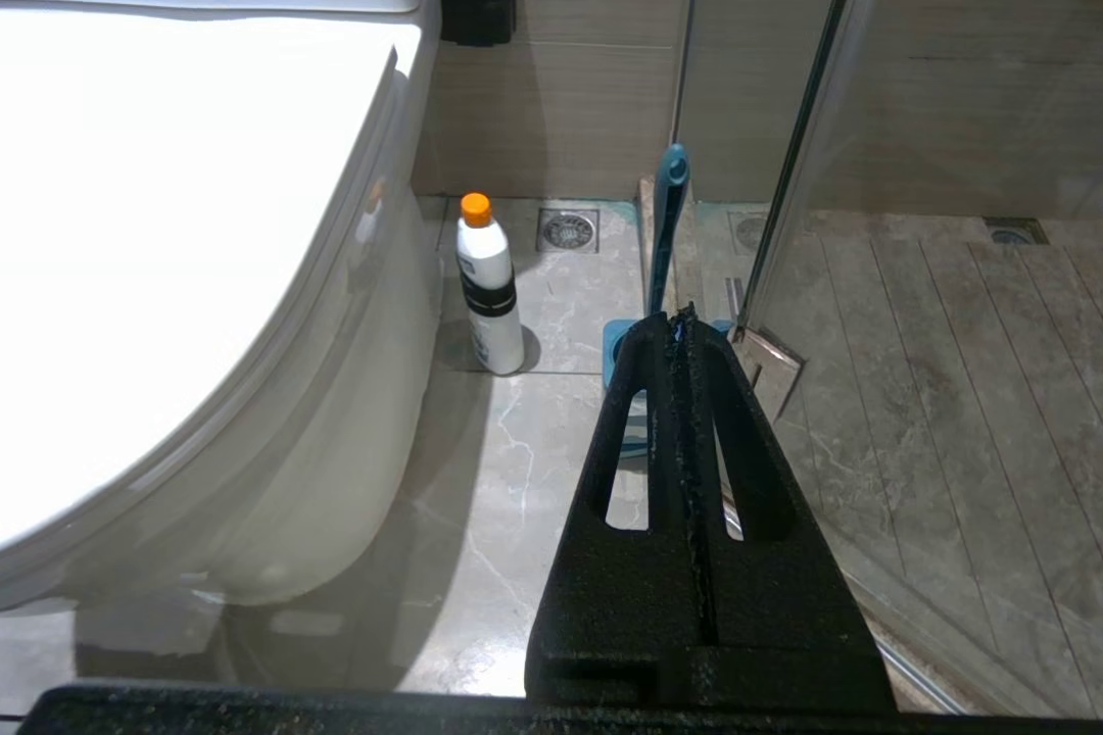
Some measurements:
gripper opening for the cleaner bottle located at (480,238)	6.0 centimeters.
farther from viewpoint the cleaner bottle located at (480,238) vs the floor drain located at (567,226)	The floor drain.
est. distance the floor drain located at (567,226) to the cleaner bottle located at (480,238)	37.2 centimeters.
